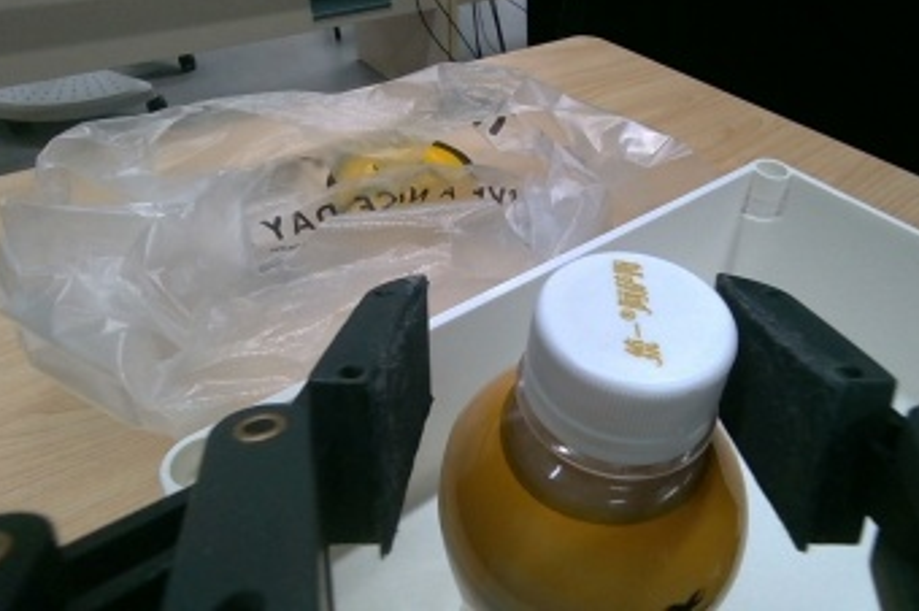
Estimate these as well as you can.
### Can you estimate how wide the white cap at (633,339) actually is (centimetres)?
2.5 cm

